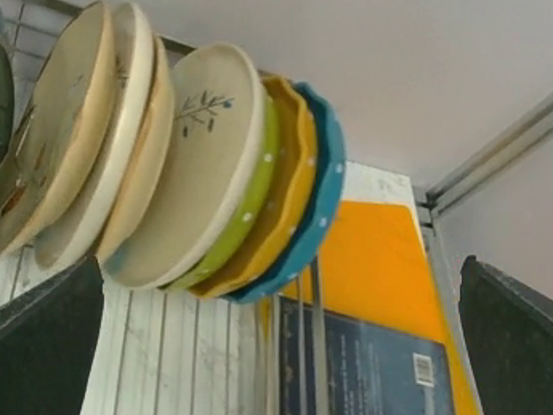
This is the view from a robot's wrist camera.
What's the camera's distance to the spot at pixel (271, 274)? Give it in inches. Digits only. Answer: 18.5
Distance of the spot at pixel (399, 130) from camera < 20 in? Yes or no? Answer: No.
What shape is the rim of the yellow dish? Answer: It is round with a wavy, scalloped edge.
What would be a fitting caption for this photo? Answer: Colourful plates lined up in a metal rack beside a dark blue book and an orange panel.
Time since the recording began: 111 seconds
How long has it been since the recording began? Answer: It has been 111 seconds since the recording began.
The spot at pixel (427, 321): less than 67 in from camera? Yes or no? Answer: Yes.
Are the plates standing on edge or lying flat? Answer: Standing on edge
